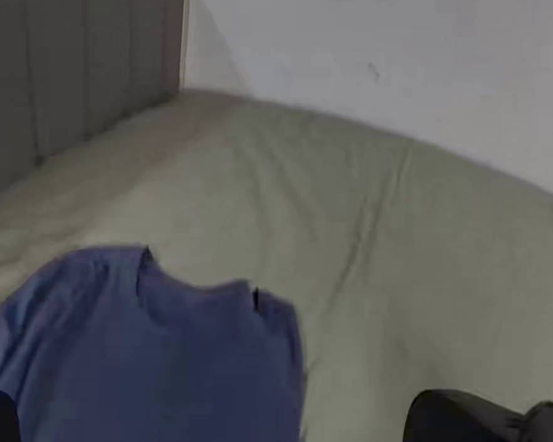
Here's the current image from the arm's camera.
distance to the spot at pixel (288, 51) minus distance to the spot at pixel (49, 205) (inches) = 21.7
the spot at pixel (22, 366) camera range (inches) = 9.2
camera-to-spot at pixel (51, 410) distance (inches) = 8.6
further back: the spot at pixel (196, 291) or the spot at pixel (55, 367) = spot at pixel (196, 291)
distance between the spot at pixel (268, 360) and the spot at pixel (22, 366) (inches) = 8.9
